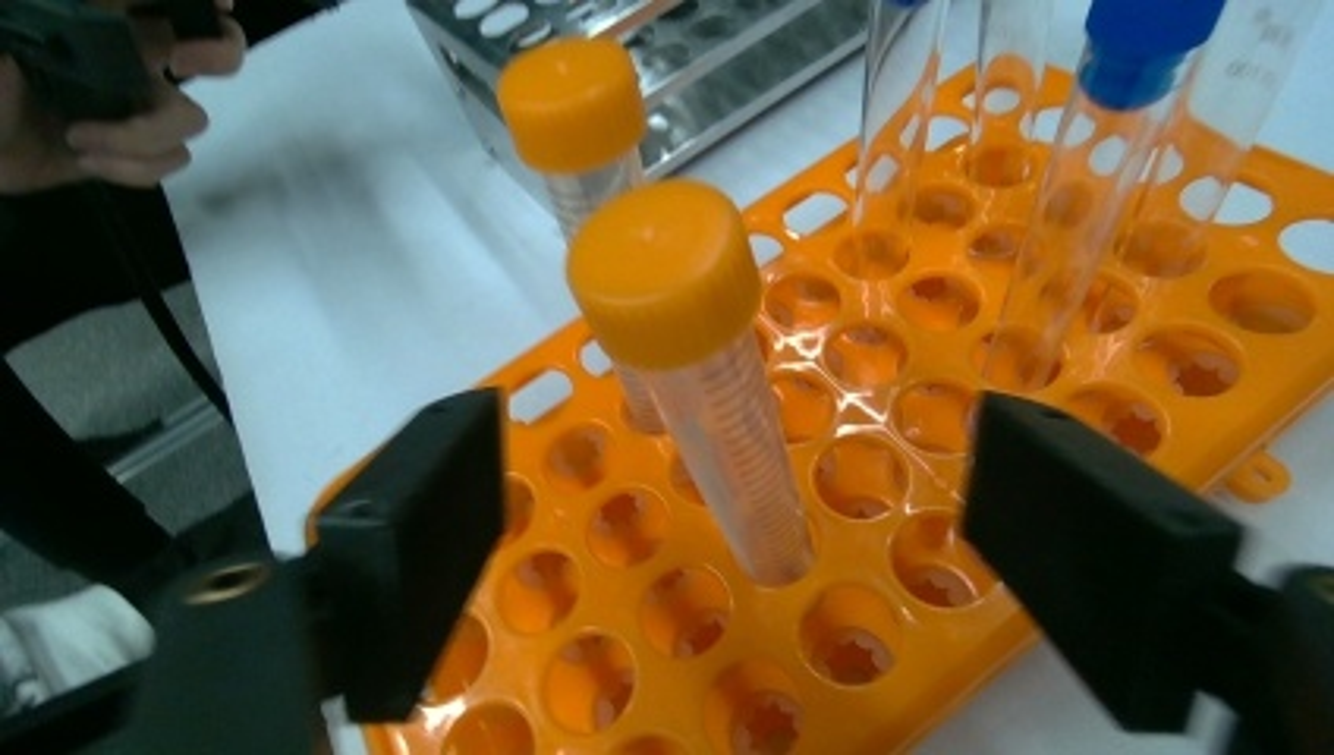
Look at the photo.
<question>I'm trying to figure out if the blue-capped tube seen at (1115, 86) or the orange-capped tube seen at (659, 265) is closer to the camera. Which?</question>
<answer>orange-capped tube</answer>
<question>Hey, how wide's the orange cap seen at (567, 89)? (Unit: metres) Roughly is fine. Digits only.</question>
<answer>0.02</answer>
